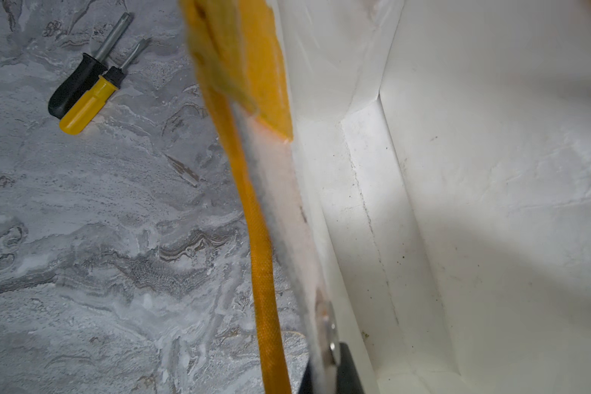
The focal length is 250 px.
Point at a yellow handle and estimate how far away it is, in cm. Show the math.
Position in the image: (93, 100)
Endpoints: (65, 132), (109, 82)
Size in pixels = sqrt((109 - 65)^2 + (132 - 82)^2) = 67 px
Actual size ≈ 7.2 cm
Distance = focal length * actual size / size in pixels = 250 * 7.2 / 67 = 26.9 cm
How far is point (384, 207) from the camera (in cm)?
27.2
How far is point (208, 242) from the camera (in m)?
0.283
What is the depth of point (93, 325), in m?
0.275
